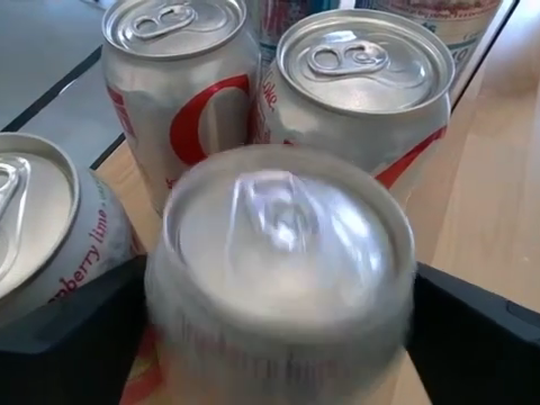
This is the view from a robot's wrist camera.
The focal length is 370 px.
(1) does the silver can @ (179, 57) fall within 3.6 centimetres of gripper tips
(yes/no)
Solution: no
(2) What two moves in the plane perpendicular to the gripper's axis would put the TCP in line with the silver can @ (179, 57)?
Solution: left 2.7 centimetres and up 6.1 centimetres
